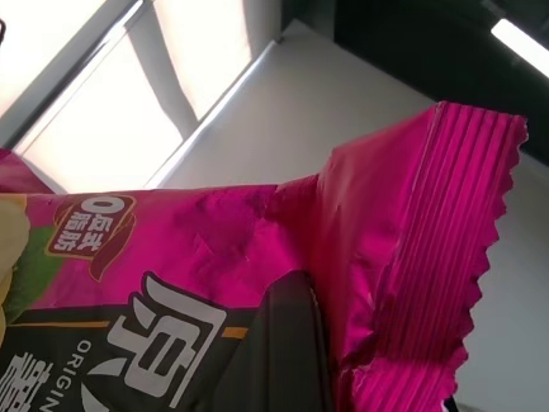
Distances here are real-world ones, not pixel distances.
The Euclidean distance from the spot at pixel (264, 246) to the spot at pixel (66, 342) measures 5.4cm.
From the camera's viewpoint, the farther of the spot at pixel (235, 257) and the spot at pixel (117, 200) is the spot at pixel (117, 200).
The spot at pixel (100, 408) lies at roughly 10.3cm from the camera.
